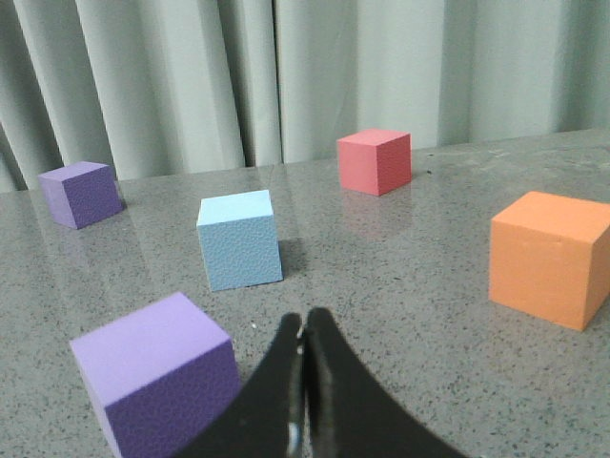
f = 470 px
Q1. Along the gripper's forward direction, how far do the fingertips have left to the purple cube at (157, 367)? A rough figure will do.
A1. Roughly 8 cm.

Q2. Give me the in-plane correction for aiming the gripper at the purple cube at (157, 367). A rough figure will do.
A2. Left by 7 cm; down by 7 cm.

